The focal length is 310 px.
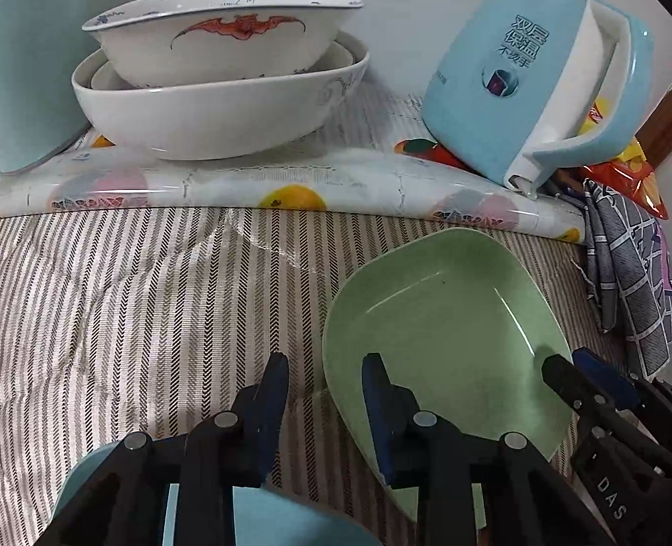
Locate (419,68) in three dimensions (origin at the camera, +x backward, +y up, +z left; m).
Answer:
(-0.271, 0.225, -0.093)

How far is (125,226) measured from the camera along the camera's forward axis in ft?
0.48

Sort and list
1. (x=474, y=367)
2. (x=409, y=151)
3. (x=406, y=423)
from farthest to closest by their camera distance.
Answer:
(x=409, y=151)
(x=474, y=367)
(x=406, y=423)

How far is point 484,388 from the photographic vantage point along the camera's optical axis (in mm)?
149

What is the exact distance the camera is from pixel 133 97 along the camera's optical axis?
0.298ft

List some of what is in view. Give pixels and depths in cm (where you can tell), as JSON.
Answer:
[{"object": "floral mat", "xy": [281, 178], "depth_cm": 15.9}, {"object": "jug", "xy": [29, 69]}, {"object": "striped cloth", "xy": [133, 297], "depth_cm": 13.1}, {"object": "green plate", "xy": [445, 337], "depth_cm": 15.7}, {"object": "blue plate", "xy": [281, 535]}, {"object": "kettle", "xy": [529, 79], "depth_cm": 15.1}]

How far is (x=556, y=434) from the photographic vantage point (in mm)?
119

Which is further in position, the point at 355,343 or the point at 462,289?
the point at 462,289

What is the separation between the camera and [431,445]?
65mm

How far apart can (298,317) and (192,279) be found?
0.06 metres

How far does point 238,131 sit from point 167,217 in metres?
0.07

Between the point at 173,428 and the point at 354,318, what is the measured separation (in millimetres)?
101

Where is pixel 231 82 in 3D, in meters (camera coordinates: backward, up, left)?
(-0.099, 0.077, 0.041)

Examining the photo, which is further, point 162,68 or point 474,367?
point 474,367

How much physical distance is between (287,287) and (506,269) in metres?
0.13

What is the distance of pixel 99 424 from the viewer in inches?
3.87

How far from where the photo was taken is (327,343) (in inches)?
4.90

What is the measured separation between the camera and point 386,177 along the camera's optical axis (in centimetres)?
17.3
